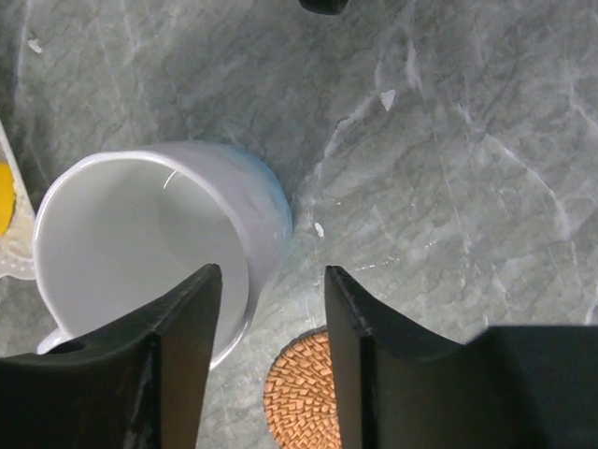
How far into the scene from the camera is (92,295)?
167 mm

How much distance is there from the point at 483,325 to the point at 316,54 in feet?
0.543

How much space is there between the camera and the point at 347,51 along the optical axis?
196 mm

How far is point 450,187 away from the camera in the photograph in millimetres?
204

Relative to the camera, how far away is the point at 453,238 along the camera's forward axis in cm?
21.0

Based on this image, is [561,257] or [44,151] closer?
[561,257]

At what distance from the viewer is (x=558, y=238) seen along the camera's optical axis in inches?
7.94

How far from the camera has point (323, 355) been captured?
0.767ft

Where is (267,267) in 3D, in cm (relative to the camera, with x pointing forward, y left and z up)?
(15.3, 1.2, -1.6)

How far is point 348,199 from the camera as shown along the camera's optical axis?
213 mm

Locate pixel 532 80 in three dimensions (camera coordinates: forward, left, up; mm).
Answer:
(187, -107, 66)

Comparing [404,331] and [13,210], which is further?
[13,210]

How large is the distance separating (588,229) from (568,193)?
0.021 m

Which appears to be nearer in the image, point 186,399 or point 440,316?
point 186,399

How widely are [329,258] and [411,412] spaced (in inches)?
6.48

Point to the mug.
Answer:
(126, 242)

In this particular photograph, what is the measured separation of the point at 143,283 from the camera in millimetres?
198

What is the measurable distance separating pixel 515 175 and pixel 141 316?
0.181m
